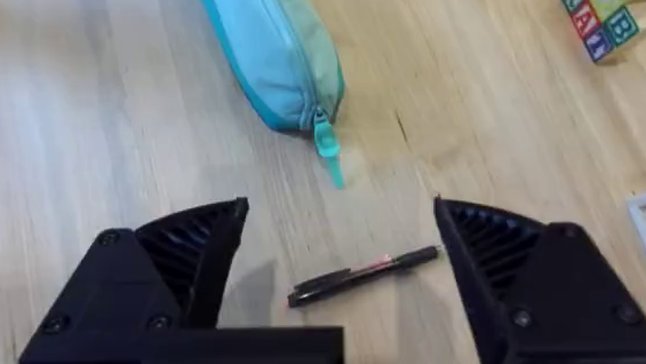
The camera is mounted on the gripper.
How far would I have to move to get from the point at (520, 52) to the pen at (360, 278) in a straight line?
~28.4 centimeters.
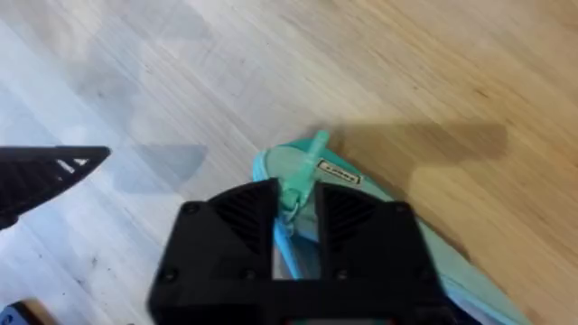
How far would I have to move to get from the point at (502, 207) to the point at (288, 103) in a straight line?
~19.1 centimeters.
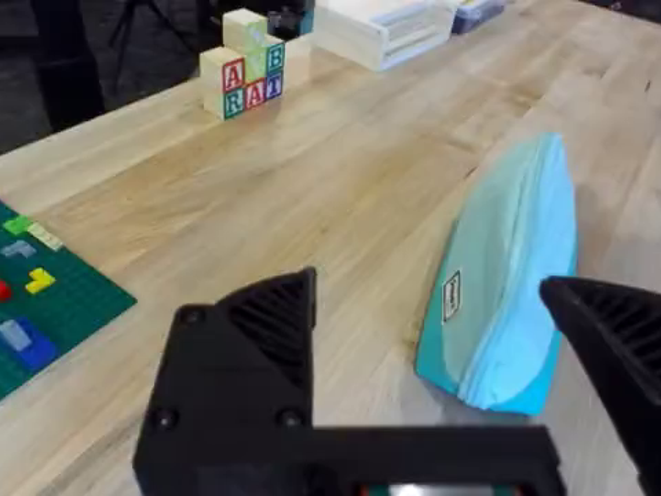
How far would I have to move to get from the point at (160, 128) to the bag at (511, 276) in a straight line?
~36.8 centimeters.
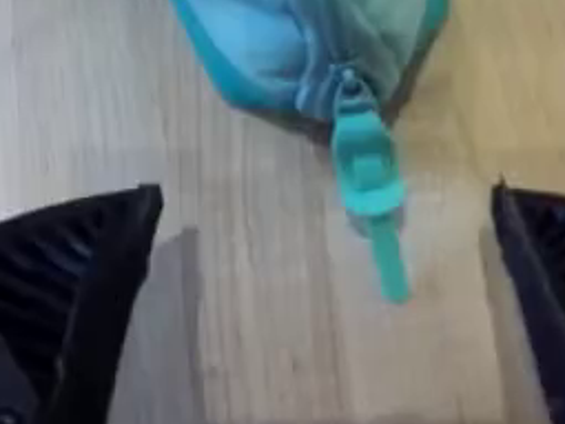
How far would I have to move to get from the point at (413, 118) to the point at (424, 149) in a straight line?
~1.1 centimeters.
